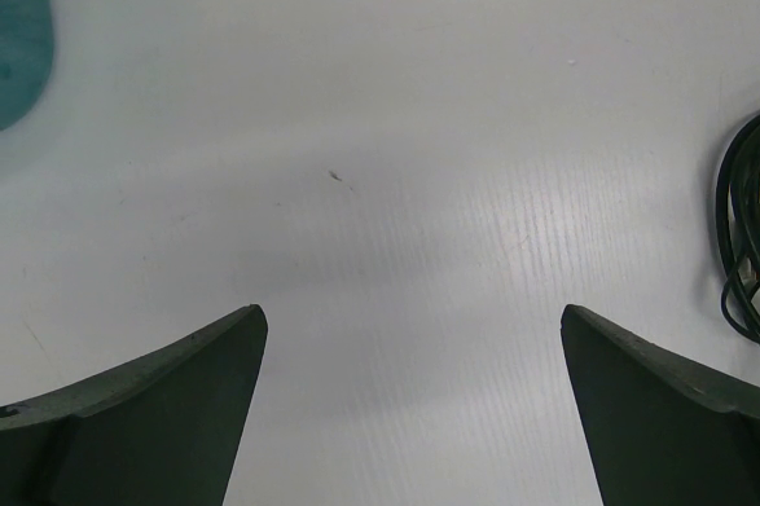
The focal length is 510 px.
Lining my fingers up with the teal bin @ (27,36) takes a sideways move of 19.9 centimeters left.
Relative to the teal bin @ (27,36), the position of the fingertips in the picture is lower.
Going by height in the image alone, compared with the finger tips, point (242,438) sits lower.
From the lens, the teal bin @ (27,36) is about 25.9 centimeters away.
